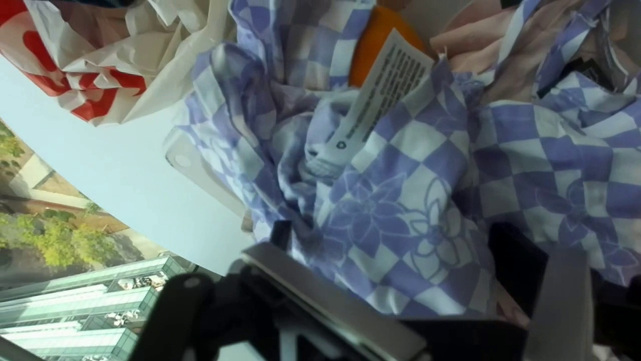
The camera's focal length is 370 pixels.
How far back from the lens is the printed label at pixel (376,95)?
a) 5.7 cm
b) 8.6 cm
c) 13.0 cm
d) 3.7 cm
c
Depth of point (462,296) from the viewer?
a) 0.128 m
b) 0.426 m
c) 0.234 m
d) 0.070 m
a
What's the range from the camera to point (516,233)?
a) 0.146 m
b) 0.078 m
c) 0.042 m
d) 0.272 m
a
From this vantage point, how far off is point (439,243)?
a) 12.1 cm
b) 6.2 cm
a
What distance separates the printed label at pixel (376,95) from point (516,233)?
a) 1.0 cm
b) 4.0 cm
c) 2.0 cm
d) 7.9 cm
d
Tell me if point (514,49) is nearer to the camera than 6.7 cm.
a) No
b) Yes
a
